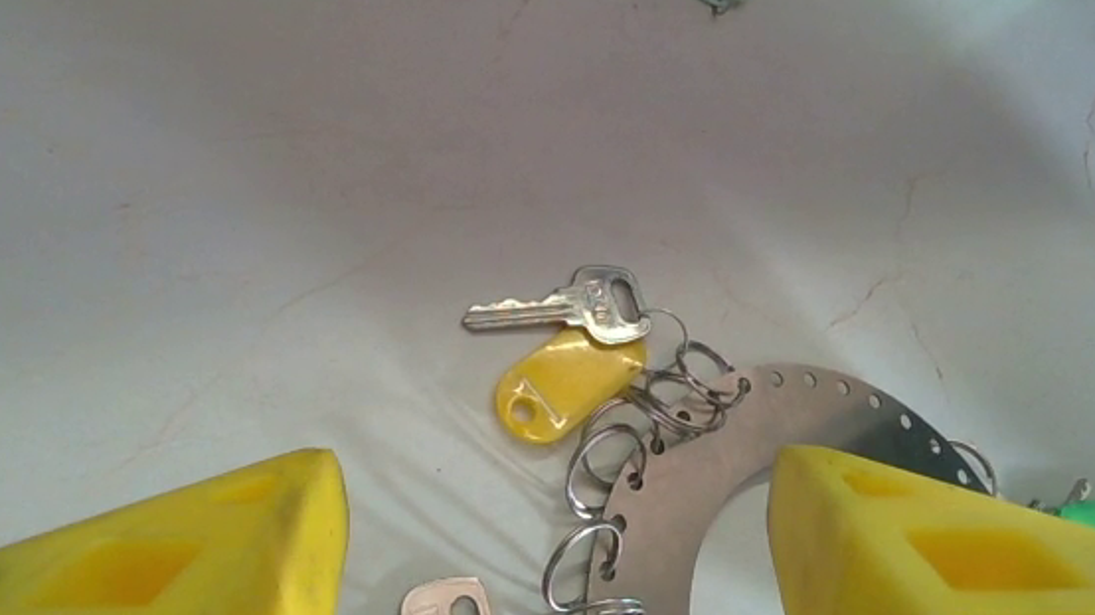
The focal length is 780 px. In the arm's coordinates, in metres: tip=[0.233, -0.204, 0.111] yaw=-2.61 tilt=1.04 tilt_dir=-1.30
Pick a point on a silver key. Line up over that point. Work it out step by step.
Silver key: pixel (554, 305)
Spot straight below the gripper: (383, 565)
Offset right in the picture ≈ 0.042 m
Offset up in the picture ≈ 0.067 m
Picture right, in the arm's axes = (cos(yaw), sin(yaw)) = (cos(-2.61), sin(-2.61)) = (-0.862, -0.507)
Picture up, in the arm's axes = (-sin(yaw), cos(yaw)) = (0.507, -0.862)
Move = offset right × picture right + offset up × picture up = 0.042 × (-0.862, -0.507) + 0.067 × (0.507, -0.862) = (-0.002, -0.079) m
Goal = tip + move = (0.233, -0.204) + (-0.002, -0.079) = (0.231, -0.283) m
Length of the move = √((-0.002)² + (-0.079)²) = 0.079 m
Lined up to begin with (within 0.02 m)? 0.079 ≥ 0.02, so no
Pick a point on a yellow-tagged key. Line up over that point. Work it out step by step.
Yellow-tagged key: pixel (564, 388)
Spot straight below the gripper: (383, 565)
Offset right in the picture ≈ 0.043 m
Offset up in the picture ≈ 0.043 m
Picture right, in the arm's axes = (cos(yaw), sin(yaw)) = (cos(-2.61), sin(-2.61)) = (-0.862, -0.507)
Picture up, in the arm's axes = (-sin(yaw), cos(yaw)) = (0.507, -0.862)
Move = offset right × picture right + offset up × picture up = 0.043 × (-0.862, -0.507) + 0.043 × (0.507, -0.862) = (-0.015, -0.059) m
Goal = tip + move = (0.233, -0.204) + (-0.015, -0.059) = (0.218, -0.263) m
Length of the move = √((-0.015)² + (-0.059)²) = 0.061 m
Lined up to begin with (within 0.02 m)? 0.061 ≥ 0.02, so no
